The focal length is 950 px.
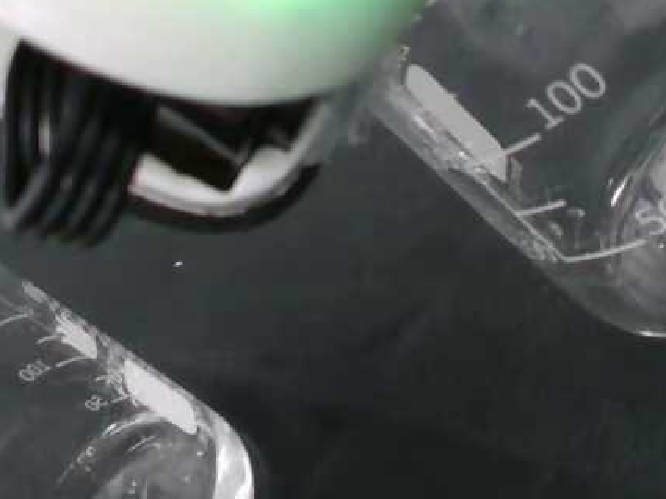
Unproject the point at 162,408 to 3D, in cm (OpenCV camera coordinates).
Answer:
(-3.4, 3.2, 19.3)

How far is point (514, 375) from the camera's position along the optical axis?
188 mm

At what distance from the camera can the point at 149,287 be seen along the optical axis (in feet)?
0.968

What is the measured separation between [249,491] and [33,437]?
0.054 m

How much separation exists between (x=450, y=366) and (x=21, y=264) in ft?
0.708

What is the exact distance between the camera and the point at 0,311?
0.563 ft

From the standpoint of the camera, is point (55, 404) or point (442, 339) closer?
point (55, 404)

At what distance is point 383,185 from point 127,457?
0.106m

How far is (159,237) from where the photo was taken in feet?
1.023

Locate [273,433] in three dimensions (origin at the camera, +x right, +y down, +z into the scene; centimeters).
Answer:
(-1.4, 4.2, 21.9)

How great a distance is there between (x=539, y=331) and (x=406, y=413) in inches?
1.28

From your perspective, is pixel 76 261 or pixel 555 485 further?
pixel 76 261

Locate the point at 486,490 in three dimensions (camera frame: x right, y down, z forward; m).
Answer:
(0.028, 0.044, 0.175)

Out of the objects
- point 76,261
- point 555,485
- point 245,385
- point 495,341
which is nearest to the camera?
point 555,485

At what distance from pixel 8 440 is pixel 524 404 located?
94 millimetres

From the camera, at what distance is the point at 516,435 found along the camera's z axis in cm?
17.9

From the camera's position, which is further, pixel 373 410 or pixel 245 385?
pixel 245 385

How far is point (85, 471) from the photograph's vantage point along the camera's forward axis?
6.98 inches

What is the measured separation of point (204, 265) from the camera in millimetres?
284

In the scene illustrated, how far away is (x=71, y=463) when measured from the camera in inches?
6.90

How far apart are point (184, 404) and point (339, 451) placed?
0.112ft

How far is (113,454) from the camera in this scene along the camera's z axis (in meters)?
0.182

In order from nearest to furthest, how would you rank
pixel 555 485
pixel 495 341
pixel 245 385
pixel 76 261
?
1. pixel 555 485
2. pixel 495 341
3. pixel 245 385
4. pixel 76 261
